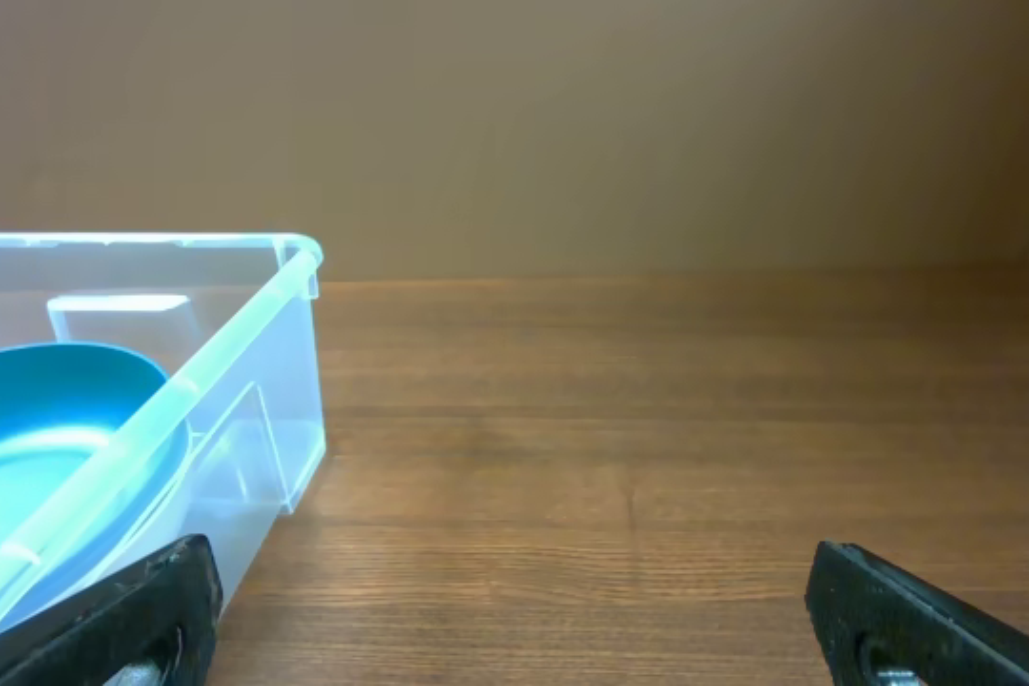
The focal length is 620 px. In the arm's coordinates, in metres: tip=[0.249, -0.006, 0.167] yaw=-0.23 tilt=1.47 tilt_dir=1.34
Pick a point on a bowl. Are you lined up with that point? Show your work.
Bowl: pixel (31, 429)
Where the gripper would land if lowered vertically: below the image
Offset right in the image ≈ -0.295 m
Offset up in the image ≈ 0.217 m
Image right, in the arm's axes = (cos(yaw), sin(yaw)) = (cos(-0.23), sin(-0.23)) = (0.974, -0.228)
Image up, in the arm's axes = (-sin(yaw), cos(yaw)) = (0.228, 0.974)
Move = offset right × image right + offset up × image up = -0.295 × (0.974, -0.228) + 0.217 × (0.228, 0.974) = (-0.238, 0.279) m
Target = tip + move = (0.249, -0.006) + (-0.238, 0.279) = (0.011, 0.273) m
Length of the move = √((-0.238)² + 0.279²) = 0.367 m
Lined up (within 0.02 m)? 0.367 ≥ 0.02, so no
